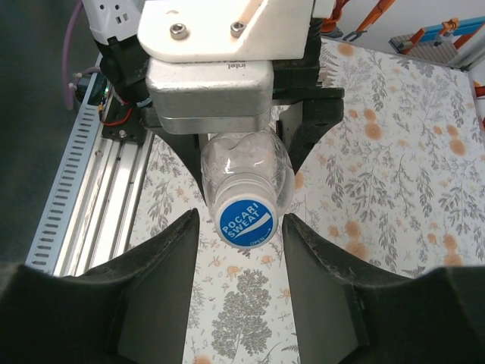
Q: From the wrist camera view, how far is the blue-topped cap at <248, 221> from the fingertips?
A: Around 1.5 centimetres.
